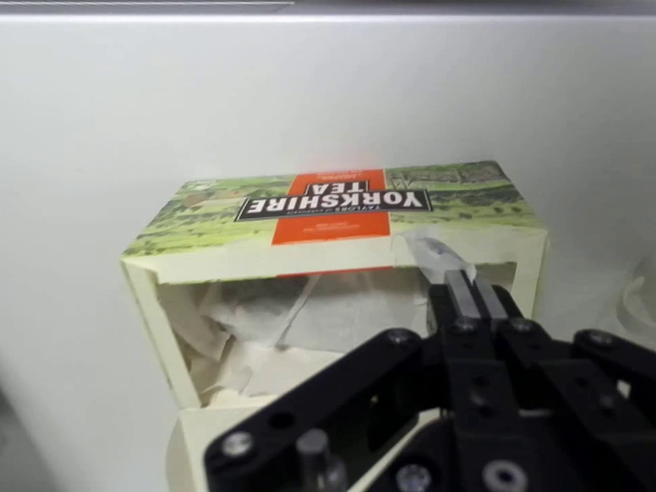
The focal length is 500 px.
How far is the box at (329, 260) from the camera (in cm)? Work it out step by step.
Physical size ≈ 25.1 cm
Opposite edges: (149, 335), (512, 184)
Apparent size = √((512 - 149)² + (335 - 184)²) = 393 px
Distance from the camera = focal length × physical size / apparent size = 500 × 25.1 / 393 = 31.9 cm
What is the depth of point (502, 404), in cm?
9.4
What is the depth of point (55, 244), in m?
0.41
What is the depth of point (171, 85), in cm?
35.0
